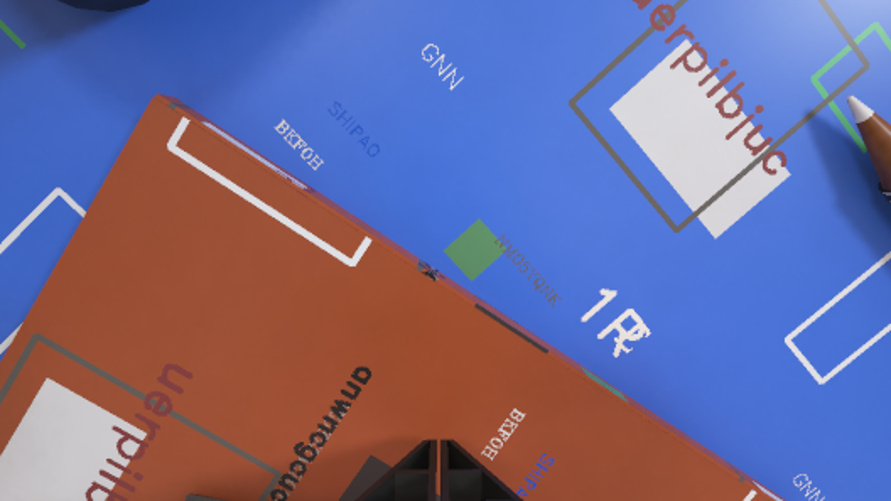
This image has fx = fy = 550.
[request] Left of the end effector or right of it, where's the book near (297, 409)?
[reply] Left
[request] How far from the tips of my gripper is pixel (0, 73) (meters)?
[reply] 0.139 m
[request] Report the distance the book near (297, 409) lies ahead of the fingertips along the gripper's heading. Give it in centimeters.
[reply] 0.9 cm
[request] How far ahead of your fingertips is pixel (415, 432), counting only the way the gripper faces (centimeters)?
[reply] 0.9 cm
